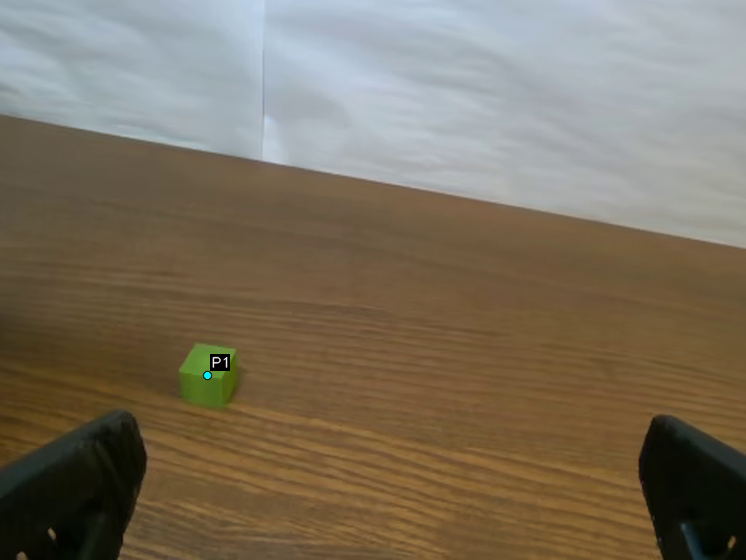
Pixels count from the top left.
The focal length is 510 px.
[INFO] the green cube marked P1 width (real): 35 millimeters
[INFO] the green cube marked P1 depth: 303 millimeters
